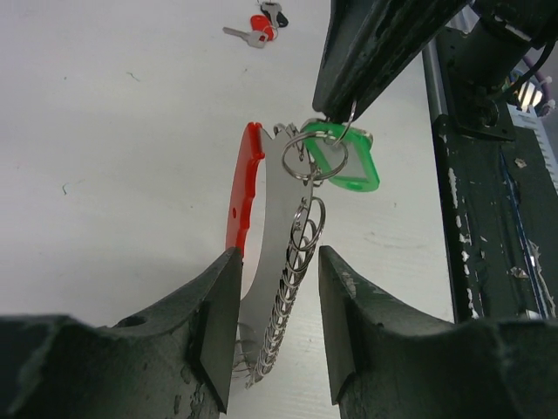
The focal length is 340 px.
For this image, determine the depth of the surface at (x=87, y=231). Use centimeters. 23.9 cm.
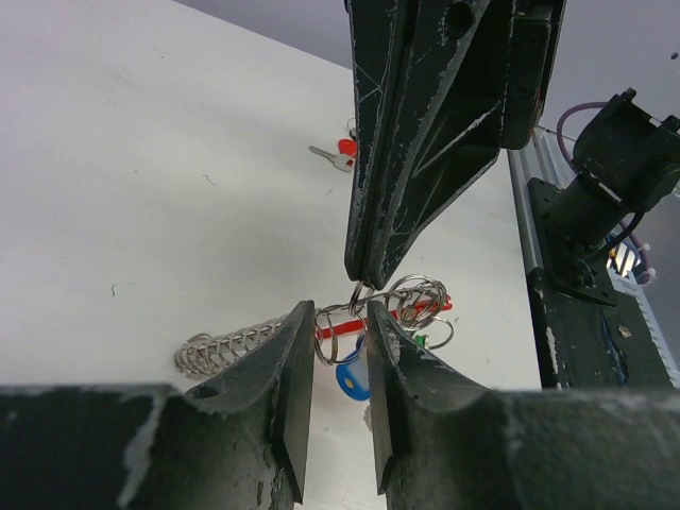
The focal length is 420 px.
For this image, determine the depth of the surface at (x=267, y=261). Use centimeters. 31.6 cm.
